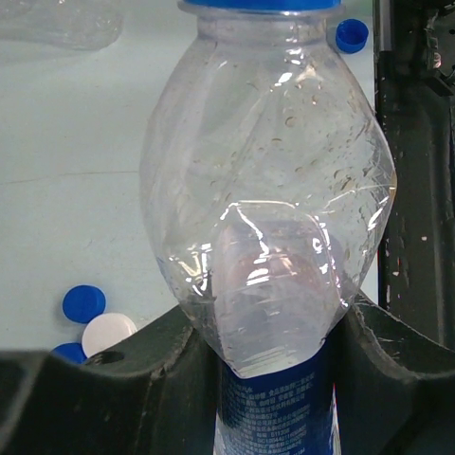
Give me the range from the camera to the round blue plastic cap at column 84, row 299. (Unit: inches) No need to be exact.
That's 13 inches.

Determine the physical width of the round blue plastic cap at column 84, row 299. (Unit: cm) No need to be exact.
Somewhere near 3 centimeters.

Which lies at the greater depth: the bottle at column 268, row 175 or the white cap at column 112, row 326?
The white cap is deeper.

